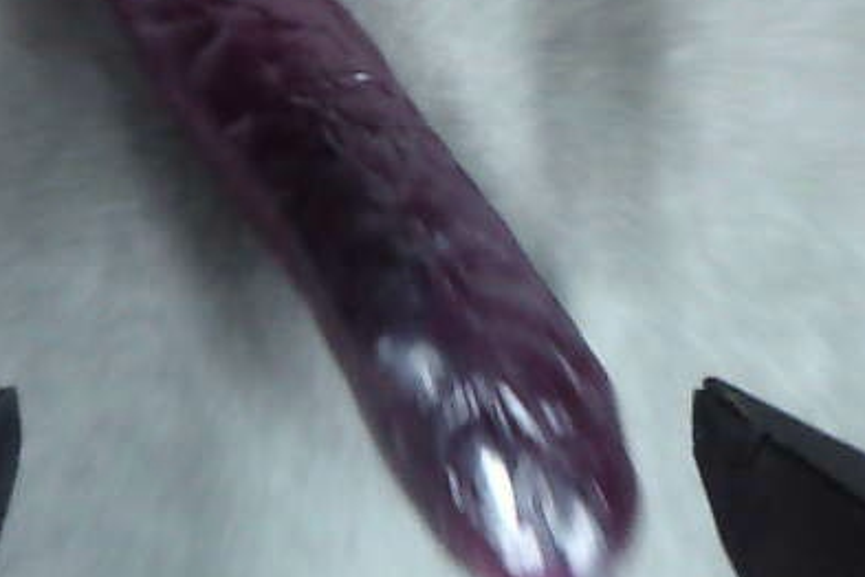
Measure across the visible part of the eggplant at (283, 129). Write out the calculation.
Actual span ≈ 3.6 cm
Opposite edges: (219, 172), (387, 62)
Span in pixels = √((387 - 219)² + (172 - 62)²) = 201 px
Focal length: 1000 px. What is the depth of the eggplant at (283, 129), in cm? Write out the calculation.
Distance from the camera = focal length · actual span / span in pixels = 1000 · 3.6 / 201 = 17.9 cm
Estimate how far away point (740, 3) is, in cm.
22.3
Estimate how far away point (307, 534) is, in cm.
19.7
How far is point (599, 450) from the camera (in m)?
0.162
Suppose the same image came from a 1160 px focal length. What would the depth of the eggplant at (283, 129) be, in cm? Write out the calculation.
Distance from the camera = focal length · actual span / span in pixels = 1160 · 3.6 / 201 = 20.8 cm
